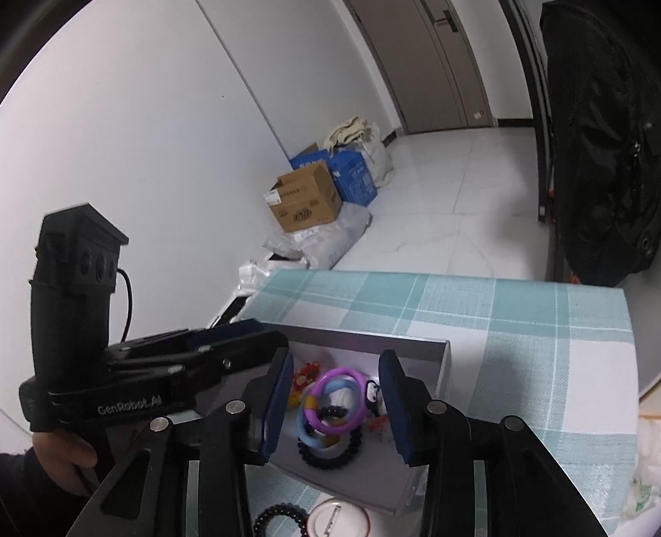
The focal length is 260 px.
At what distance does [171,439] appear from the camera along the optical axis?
5.5 centimetres

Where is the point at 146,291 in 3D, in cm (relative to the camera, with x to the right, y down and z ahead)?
(-67.4, 6.9, 79.6)

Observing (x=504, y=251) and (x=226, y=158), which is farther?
(x=226, y=158)

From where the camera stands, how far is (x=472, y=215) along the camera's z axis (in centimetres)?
97.6

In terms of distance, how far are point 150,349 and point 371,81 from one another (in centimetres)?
247.8

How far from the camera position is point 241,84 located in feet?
3.271

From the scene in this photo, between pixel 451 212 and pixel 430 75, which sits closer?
pixel 451 212

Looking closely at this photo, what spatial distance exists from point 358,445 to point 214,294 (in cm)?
101.0

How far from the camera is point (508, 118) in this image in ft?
5.070

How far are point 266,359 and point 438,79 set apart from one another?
2.415 meters

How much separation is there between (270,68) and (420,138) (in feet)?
4.574

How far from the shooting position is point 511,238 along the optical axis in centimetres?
78.7

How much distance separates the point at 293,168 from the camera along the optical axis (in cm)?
130.1

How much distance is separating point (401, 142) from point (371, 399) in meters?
2.327

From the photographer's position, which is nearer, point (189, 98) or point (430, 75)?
point (189, 98)

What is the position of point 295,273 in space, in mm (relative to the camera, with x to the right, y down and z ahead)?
(-49, 7, 367)

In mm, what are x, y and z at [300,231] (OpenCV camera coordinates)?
(-129, -161, 1150)

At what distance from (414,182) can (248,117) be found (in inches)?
37.13

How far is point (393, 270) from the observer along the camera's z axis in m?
0.936

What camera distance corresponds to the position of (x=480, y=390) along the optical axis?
0.152 metres

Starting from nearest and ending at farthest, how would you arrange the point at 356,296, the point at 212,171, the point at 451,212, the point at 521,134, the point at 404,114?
1. the point at 356,296
2. the point at 212,171
3. the point at 451,212
4. the point at 521,134
5. the point at 404,114

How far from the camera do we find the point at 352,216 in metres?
1.152

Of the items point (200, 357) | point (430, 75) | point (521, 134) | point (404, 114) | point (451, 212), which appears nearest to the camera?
point (200, 357)
